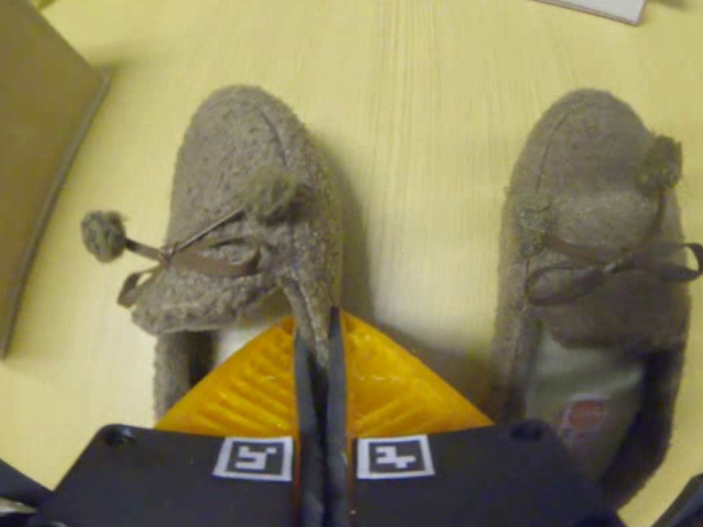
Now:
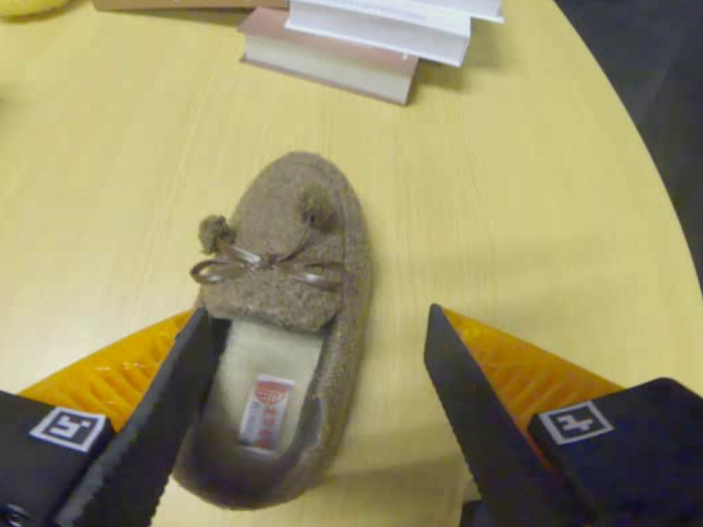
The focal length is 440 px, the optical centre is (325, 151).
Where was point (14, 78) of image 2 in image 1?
[142, 32]
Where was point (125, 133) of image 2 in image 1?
[312, 78]
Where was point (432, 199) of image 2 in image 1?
[693, 138]
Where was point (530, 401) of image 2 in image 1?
on the gripper
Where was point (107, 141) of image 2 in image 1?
[290, 90]
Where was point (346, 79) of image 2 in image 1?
out of view
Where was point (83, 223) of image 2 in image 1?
hidden
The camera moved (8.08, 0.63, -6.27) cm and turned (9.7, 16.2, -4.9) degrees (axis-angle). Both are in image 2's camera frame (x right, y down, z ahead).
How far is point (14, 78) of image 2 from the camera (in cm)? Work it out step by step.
In image 1: (142, 32)
Lens distortion: too large to triangulate
Depth by eye ≈ 38.7 cm
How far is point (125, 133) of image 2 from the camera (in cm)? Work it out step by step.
In image 1: (312, 78)
Lens distortion: too large to triangulate
Depth by eye ≈ 34.5 cm
